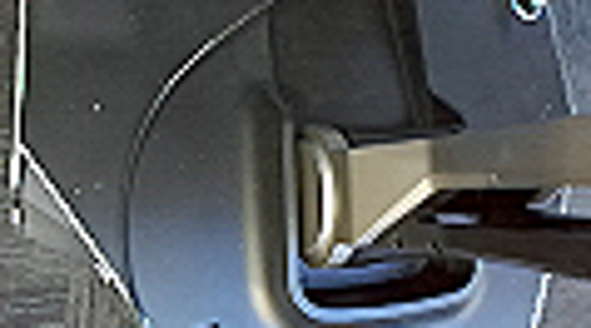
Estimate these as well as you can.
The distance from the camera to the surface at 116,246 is 361 mm.
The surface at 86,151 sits 367 mm from the camera.
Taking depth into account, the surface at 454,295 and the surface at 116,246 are 320 mm apart.
